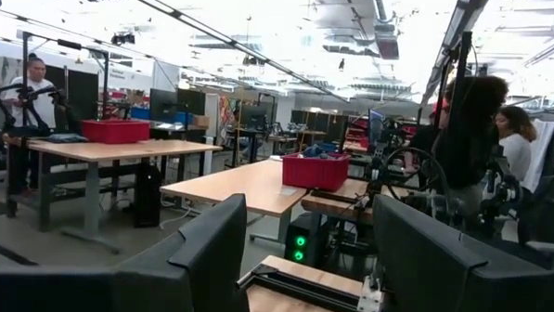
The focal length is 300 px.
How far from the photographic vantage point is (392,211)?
0.291ft

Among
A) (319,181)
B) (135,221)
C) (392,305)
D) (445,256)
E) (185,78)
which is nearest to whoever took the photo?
(445,256)

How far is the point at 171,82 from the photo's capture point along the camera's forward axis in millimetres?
5642

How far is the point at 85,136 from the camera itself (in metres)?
3.197

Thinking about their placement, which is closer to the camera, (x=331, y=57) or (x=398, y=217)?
(x=398, y=217)

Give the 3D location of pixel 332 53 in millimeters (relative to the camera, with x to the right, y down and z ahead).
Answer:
(1056, -1944, 5661)

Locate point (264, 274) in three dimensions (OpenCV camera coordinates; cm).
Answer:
(-3.7, 34.0, 86.2)

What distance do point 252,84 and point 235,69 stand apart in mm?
455

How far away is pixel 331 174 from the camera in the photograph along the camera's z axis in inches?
84.26

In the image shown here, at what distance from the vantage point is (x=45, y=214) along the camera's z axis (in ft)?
9.856

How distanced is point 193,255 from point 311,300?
2.638 feet

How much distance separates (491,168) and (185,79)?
17.612 ft

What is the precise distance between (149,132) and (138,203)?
1019mm

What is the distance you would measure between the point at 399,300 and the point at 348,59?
596.8 cm

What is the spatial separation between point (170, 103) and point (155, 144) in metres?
1.364

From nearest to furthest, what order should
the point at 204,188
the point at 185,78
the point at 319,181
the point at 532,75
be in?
the point at 204,188 → the point at 319,181 → the point at 532,75 → the point at 185,78

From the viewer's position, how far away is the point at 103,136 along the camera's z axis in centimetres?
313.8

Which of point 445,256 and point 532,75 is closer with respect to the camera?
point 445,256

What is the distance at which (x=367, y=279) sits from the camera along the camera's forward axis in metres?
0.881

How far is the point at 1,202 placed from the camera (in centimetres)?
351.2

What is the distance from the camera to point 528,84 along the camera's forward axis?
15.107 feet

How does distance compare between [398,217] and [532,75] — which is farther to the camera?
[532,75]

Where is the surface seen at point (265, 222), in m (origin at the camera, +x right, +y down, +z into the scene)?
(-0.137, 0.826, 3.752)
